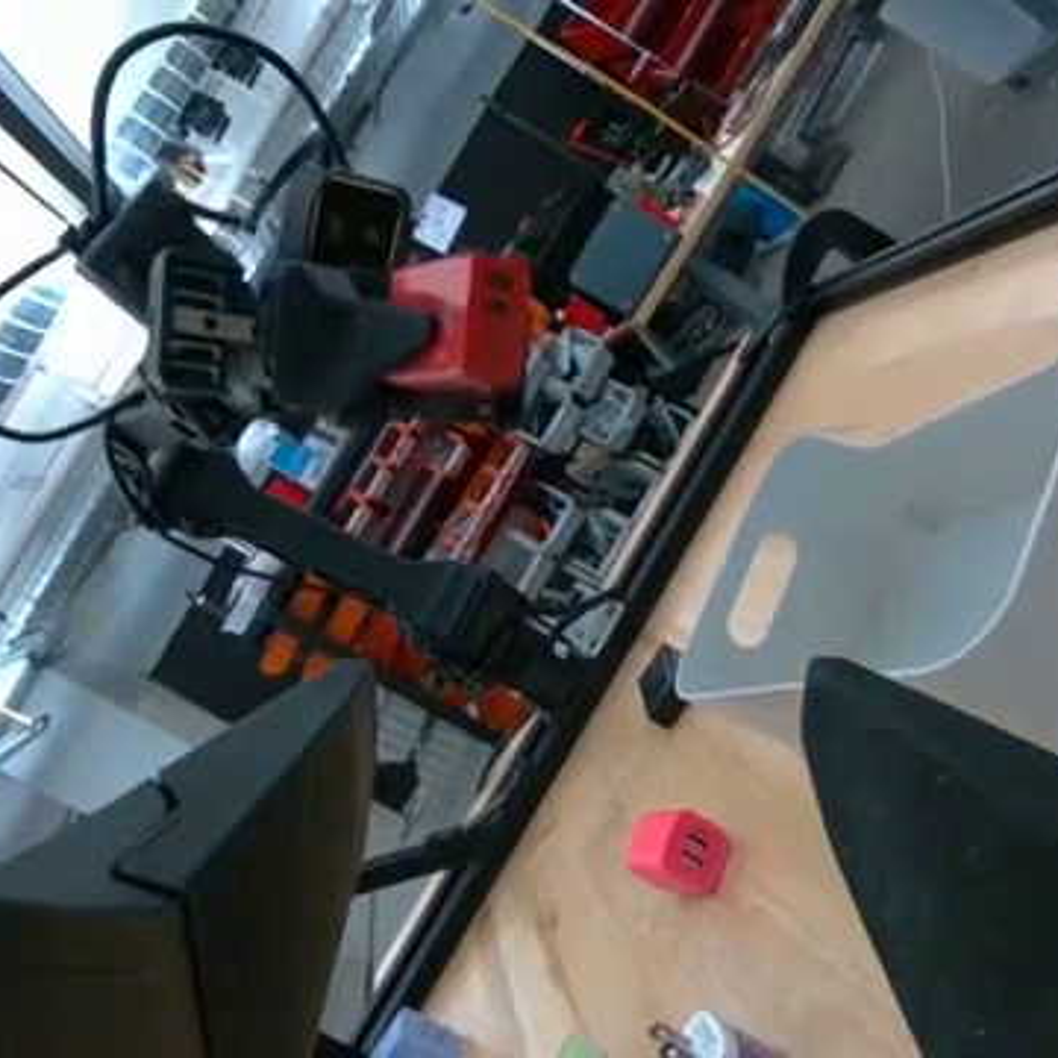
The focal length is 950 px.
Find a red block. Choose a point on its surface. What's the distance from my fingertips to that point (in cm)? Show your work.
Where the fingertips would meet: at (587, 699), depth ≈ 10.9 cm
Red block: at (683, 841), depth ≈ 45.6 cm
Forward = object depth - fingertip depth = 45.6 - 10.9 = 34.7 cm
Right of the fingertips ≈ 8.0 cm
Down from the fingertips ≈ 12.8 cm
Distance = √(forward² + right² + down²) = √(34.7² + 8.0² + 12.8²) = 37.8 cm
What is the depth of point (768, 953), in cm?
39.1
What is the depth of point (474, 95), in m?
4.388
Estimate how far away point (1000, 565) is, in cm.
38.2
